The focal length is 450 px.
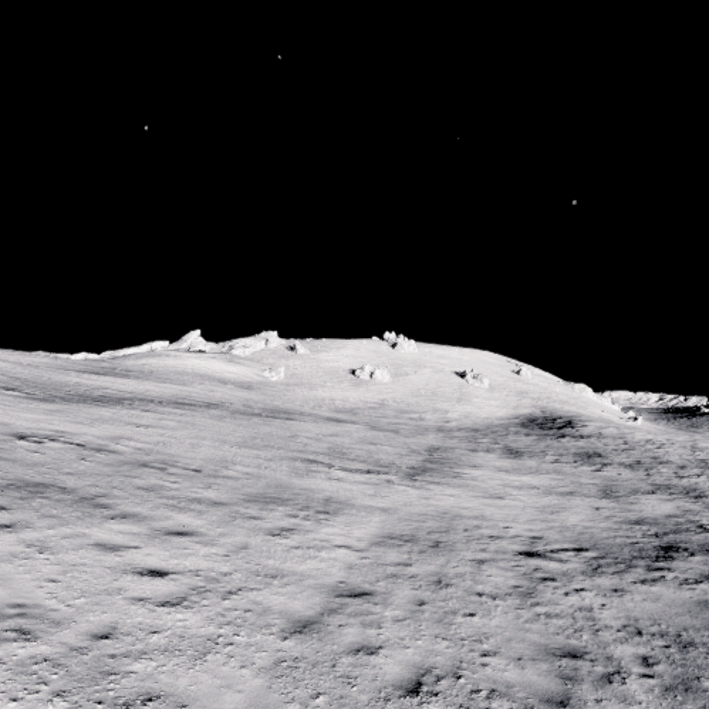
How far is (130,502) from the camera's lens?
11408 mm

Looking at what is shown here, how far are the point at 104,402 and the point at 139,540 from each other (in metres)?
18.6

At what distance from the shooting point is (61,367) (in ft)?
154

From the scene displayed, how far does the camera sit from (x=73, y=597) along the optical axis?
277 inches

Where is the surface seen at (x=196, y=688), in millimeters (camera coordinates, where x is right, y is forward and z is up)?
(-2070, 5697, -4402)

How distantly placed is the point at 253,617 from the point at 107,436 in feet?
41.2

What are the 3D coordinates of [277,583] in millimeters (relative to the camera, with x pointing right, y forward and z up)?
(-1565, 8975, -4692)

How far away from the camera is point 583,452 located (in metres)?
41.5

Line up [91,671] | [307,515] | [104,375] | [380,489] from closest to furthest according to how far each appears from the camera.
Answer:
[91,671], [307,515], [380,489], [104,375]

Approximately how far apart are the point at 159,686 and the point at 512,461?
3116 centimetres

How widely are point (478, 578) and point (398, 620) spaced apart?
135 inches

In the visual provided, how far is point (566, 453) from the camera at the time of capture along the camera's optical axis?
40187 mm

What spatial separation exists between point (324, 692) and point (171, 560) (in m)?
4.40

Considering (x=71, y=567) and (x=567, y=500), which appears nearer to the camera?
(x=71, y=567)

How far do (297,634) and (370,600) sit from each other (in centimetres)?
208

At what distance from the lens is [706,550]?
15.7 metres

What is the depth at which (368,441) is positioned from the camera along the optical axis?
32.4 metres

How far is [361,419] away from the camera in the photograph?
53532mm

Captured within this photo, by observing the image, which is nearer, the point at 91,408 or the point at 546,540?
the point at 546,540

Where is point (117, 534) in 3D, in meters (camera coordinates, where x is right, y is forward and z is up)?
(-5.12, 9.49, -3.93)

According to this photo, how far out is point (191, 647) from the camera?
6477 millimetres

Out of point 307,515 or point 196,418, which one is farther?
point 196,418

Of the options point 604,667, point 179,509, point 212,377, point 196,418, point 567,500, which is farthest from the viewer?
point 212,377
